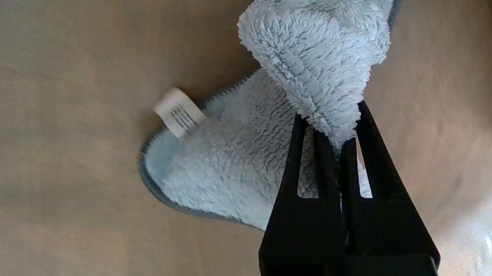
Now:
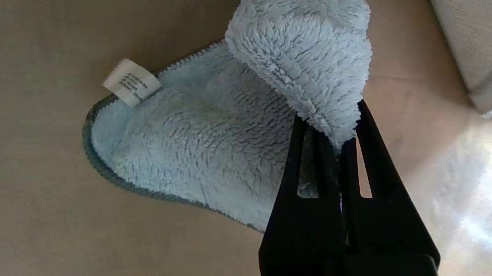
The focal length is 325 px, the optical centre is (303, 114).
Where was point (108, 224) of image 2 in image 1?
[189, 252]
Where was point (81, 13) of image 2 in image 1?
[192, 68]
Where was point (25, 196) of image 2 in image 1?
[128, 225]
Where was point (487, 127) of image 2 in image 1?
out of view
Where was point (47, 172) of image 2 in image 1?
[148, 205]
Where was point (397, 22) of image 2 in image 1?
[470, 68]
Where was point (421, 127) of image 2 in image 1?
[482, 168]
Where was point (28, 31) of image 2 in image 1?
[149, 85]
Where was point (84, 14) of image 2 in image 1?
[195, 69]
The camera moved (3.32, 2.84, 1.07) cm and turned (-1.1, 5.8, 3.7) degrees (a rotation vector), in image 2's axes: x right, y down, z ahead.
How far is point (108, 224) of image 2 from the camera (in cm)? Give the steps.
Match in image 1: (189, 252)
Lens distortion: small
Without the rotation = (189, 252) rotated by (1.1, -5.8, -3.7) degrees = (161, 258)
Parallax in x = 161 - 108 = 53 px
Pixels from centre = 161 - 303 = -142 px
Depth = (focal length · move right - pixels from centre · move ahead) / parallax = (325 · 3.32 - (-142) · 1.07) / 53 = (1079 - (-151.94)) / 53 = 1230.94 / 53 = 23.2 cm
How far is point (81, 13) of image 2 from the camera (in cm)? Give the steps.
Match in image 1: (192, 68)
Lens distortion: small
Without the rotation = (192, 68) rotated by (1.1, -5.8, -3.7) degrees = (150, 68)
Parallax in x = 150 - 81 = 69 px
Pixels from centre = 150 - 303 = -153 px
Depth = (focal length · move right - pixels from centre · move ahead) / parallax = (325 · 3.32 - (-153) · 1.07) / 69 = (1079 - (-163.71)) / 69 = 1242.71 / 69 = 18.0 cm
